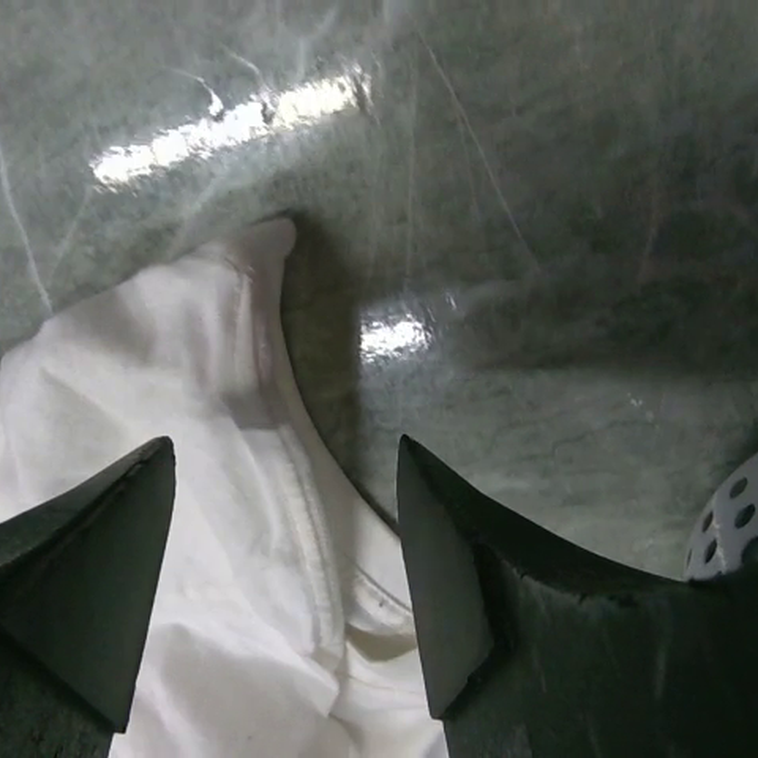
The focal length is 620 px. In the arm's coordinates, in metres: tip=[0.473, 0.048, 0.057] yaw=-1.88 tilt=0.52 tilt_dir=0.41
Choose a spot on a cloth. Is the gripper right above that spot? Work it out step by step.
Cloth: pixel (280, 651)
Where the gripper would land: (334, 380)
Offset right in the image ≈ -0.013 m
Offset up in the image ≈ -0.106 m
Image right, in the arm's axes = (cos(yaw), sin(yaw)) = (cos(-1.88), sin(-1.88)) = (-0.304, -0.953)
Image up, in the arm's axes = (-sin(yaw), cos(yaw)) = (0.953, -0.304)
Move = offset right × image right + offset up × image up = -0.013 × (-0.304, -0.953) + (-0.106) × (0.953, -0.304) = (-0.097, 0.045) m
Target = tip + move = (0.473, 0.048) + (-0.097, 0.045) = (0.376, 0.093) m
Length of the move = √((-0.097)² + 0.045²) = 0.107 m
Lined up (within 0.02 m)? 0.107 ≥ 0.02, so no
